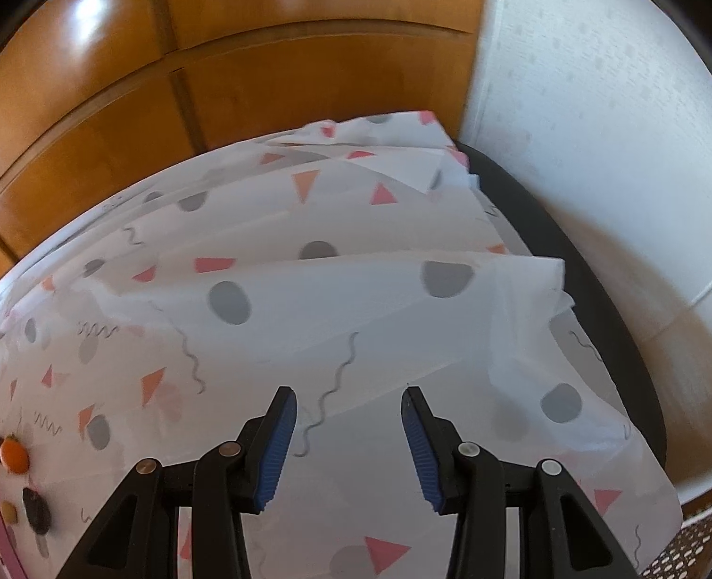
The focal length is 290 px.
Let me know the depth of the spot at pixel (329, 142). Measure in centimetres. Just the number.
28.3
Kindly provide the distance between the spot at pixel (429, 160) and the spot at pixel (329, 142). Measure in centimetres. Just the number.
10.6
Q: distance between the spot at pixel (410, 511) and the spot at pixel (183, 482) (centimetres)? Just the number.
13.2
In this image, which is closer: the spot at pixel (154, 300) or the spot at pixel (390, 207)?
spot at pixel (154, 300)
